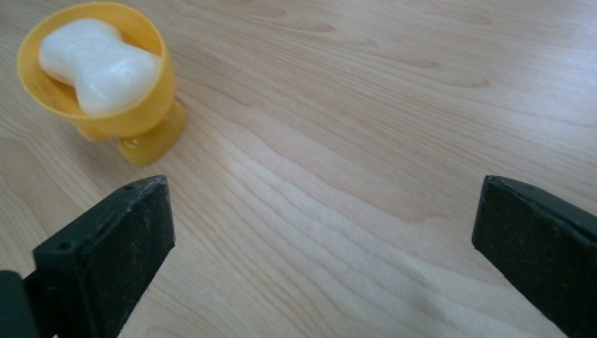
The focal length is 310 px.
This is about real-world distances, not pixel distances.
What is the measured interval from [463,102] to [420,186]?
0.213 feet

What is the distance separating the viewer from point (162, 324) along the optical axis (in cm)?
14.3

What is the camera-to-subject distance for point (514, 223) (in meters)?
0.076

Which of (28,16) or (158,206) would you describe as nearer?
(158,206)

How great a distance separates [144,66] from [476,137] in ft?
0.606

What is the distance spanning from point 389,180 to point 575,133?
100 mm

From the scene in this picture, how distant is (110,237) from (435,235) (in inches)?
5.21

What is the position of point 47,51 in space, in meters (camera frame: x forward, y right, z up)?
(0.180, -0.149, 0.069)

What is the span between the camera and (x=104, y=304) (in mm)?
62

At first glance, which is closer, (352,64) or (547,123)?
(547,123)

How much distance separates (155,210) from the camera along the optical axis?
0.083m

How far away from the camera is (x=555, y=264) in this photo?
0.217 feet

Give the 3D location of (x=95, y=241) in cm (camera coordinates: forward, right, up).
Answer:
(6.0, -4.0, -1.5)

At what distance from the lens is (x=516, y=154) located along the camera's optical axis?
0.159 m

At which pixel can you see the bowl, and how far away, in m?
(144, 106), 0.159 m

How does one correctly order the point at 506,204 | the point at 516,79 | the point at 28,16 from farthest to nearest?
1. the point at 28,16
2. the point at 516,79
3. the point at 506,204

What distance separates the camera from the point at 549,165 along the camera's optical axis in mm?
152

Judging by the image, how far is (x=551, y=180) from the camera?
14.8cm
